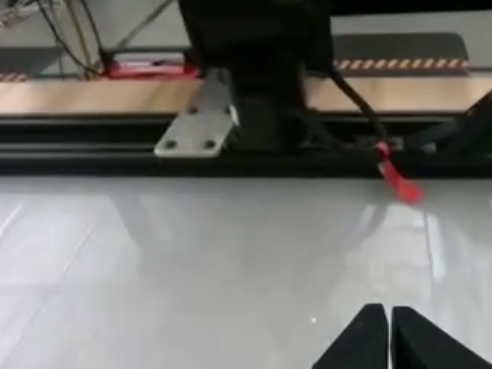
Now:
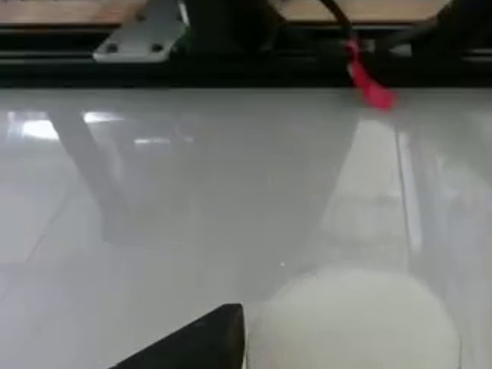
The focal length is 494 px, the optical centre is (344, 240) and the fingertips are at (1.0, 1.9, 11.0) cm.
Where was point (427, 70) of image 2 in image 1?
[451, 165]
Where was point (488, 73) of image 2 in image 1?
out of view
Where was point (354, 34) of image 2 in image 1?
[382, 129]
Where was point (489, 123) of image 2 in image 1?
out of view
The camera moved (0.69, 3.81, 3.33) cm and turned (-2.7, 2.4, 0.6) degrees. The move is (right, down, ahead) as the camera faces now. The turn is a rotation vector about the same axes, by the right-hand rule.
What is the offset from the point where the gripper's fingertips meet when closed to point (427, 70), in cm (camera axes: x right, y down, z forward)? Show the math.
In image 1: (451, 165)
Lens distortion: small
Corrected for the turn = (451, 165) rotated by (2.7, -2.4, -0.6) degrees = (429, 141)
Disparity in y = 141 - 70 = 71 px
Pixels from centre = 141 - 240 = -99 px
Depth = (focal length × move down - pixels from centre × move ahead) / disparity = (494 × 3.81 - (-99) × 3.33) / 71 = (1882.14 - (-329.67)) / 71 = 2211.81 / 71 = 31.2 cm
Right of the camera = (x - centre x) × depth / focal length = (427 - 344) × 31.2 / 494 = 5.2 cm
Down from the camera = (y - centre y) × depth / focal length = (70 - 240) × 31.2 / 494 = -10.7 cm
From the fingertips = (right, down, depth) - fingertips = (5.2, -10.7, 31.2) - (1.0, 1.9, 11.0) = (4.2, -12.6, 20.2) cm
If I closed now, would that point be between the fingertips? no
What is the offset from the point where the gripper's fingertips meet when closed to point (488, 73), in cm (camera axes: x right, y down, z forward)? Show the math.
In image 1: out of view, so can't triangulate
Depth by eye ≈ 31.8 cm
Right of the camera = (x - centre x) × depth / focal length = (488 - 344) × 31.8 / 494 = 9.3 cm
Down from the camera = (y - centre y) × depth / focal length = (73 - 240) × 31.8 / 494 = -10.8 cm
From the fingertips = (right, down, depth) - fingertips = (9.3, -10.8, 31.8) - (1.0, 1.9, 11.0) = (8.3, -12.7, 20.8) cm
If I closed now, would that point be between the fingertips? no
